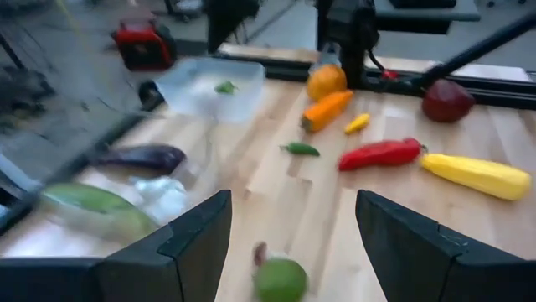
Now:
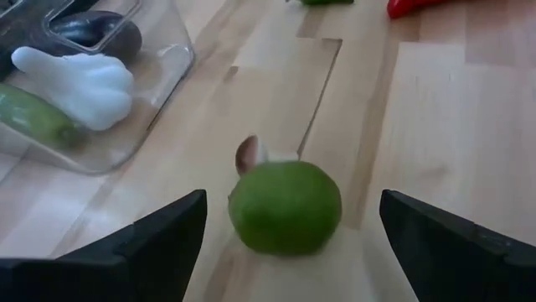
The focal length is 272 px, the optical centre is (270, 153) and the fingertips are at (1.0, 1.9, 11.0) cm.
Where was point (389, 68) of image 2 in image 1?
[336, 204]
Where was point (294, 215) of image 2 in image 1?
[286, 288]
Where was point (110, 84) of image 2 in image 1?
[176, 201]
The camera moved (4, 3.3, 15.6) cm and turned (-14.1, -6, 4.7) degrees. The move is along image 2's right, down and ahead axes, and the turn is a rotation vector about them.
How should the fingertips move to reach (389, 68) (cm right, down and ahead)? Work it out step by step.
Same point in image 1: (336, 204)
Lens distortion: small
Without the rotation = (336, 204) rotated by (14.1, 6, -4.7) degrees = (367, 130)
Parallax in y = 130 - 68 = 62 px
Pixels from centre = 130 - 153 = -23 px
Depth = (focal length × move down - pixels from centre × move ahead) / parallax = (272 × 3.3 - (-23) × 15.6) / 62 = (897.6 - (-358.8)) / 62 = 1256.4 / 62 = 20.3 cm
Right of the camera = (x - centre x) × depth / focal length = (389 - 270) × 20.3 / 272 = 8.9 cm
Down from the camera = (y - centre y) × depth / focal length = (68 - 153) × 20.3 / 272 = -6.3 cm
From the fingertips = (right, down, depth) - fingertips = (8.9, -6.3, 20.3) - (1.0, 1.9, 11.0) = (7.9, -8.2, 9.3) cm
Between the fingers? no
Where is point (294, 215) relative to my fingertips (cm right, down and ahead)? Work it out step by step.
Same point in image 1: (286, 288)
Lens distortion: small
Without the rotation = (286, 288) rotated by (14.1, 6, -4.7) degrees = (320, 211)
Parallax in x = 320 - 294 = 26 px
Pixels from centre = 320 - 270 = 50 px
Depth = (focal length × move right - pixels from centre × move ahead) / parallax = (272 × 4 - 50 × 15.6) / 26 = (1088 - 780) / 26 = 308 / 26 = 11.8 cm
Right of the camera = (x - centre x) × depth / focal length = (294 - 270) × 11.8 / 272 = 1.0 cm
Down from the camera = (y - centre y) × depth / focal length = (215 - 153) × 11.8 / 272 = 2.7 cm
From the fingertips = (right, down, depth) - fingertips = (1.0, 2.7, 11.8) - (1.0, 1.9, 11.0) = (0.0, 0.8, 0.8) cm
Between the fingers? maybe
